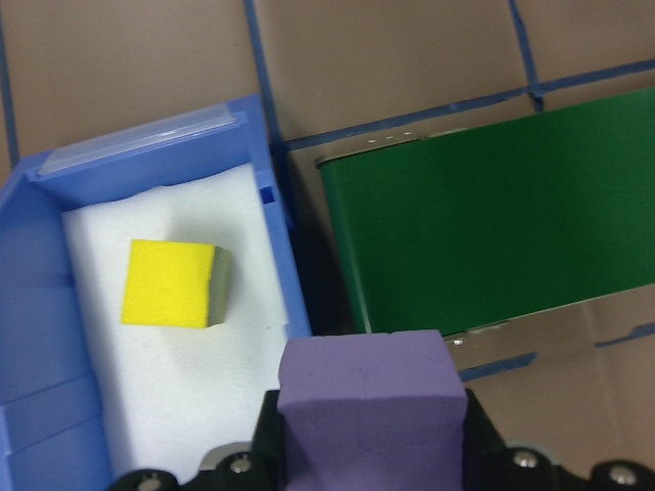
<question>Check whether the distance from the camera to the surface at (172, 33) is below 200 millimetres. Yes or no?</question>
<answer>no</answer>
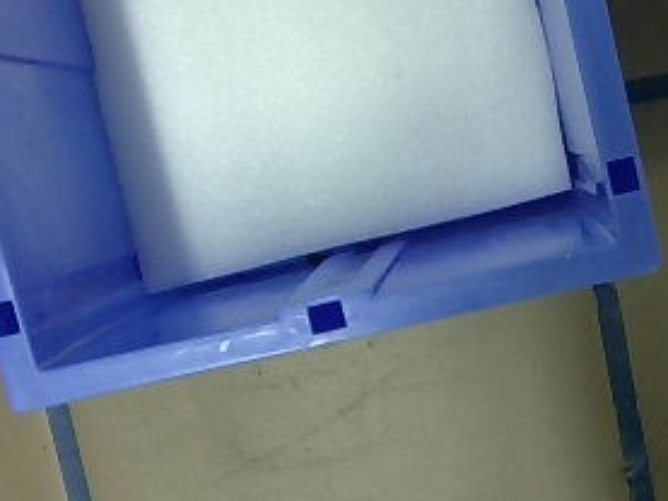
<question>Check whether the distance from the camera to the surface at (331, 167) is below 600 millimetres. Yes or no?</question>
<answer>yes</answer>
